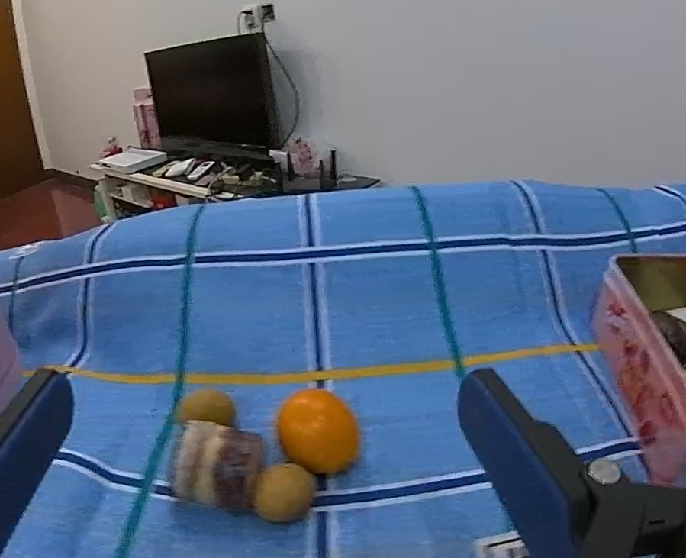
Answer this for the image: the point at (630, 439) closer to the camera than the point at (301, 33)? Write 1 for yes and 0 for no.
1
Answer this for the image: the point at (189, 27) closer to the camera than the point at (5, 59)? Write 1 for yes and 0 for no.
1
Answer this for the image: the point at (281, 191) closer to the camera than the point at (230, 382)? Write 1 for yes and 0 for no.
0
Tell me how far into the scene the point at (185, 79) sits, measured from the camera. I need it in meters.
Approximately 1.78 m.
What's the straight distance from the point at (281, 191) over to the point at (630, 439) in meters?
Approximately 1.36 m.
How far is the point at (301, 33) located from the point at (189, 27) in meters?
Approximately 0.69 m.
